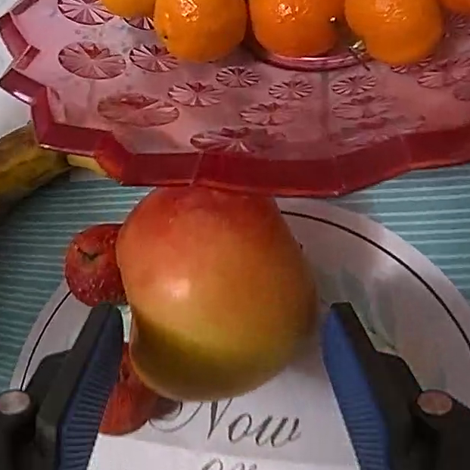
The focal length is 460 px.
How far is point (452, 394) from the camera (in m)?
0.127
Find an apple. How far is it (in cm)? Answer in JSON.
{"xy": [218, 277], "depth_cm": 10.9}
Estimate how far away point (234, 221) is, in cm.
11.4
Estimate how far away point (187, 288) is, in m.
0.109
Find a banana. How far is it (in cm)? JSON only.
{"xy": [16, 164], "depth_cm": 20.3}
